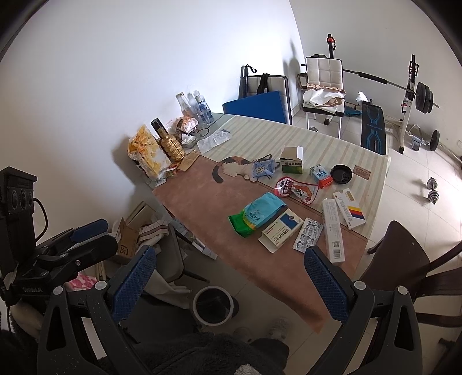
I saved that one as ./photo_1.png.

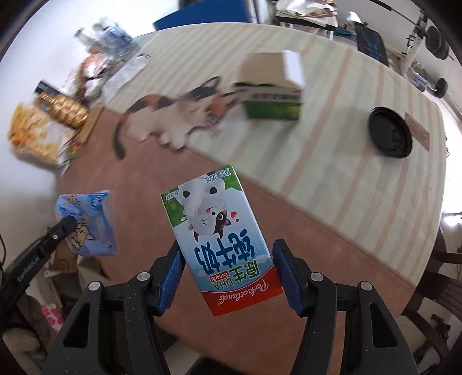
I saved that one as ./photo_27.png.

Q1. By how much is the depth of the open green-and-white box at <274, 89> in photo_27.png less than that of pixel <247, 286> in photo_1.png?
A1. 37.3 inches.

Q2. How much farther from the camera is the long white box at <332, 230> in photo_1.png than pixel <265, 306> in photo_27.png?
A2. 10.1 inches.

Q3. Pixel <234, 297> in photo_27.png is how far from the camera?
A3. 3.7 inches.

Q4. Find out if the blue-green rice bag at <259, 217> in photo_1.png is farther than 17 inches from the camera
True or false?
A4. True.

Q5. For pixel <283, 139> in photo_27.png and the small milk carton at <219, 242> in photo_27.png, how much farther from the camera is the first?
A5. 5.4 inches.

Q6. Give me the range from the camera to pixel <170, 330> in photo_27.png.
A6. 9.0 inches.

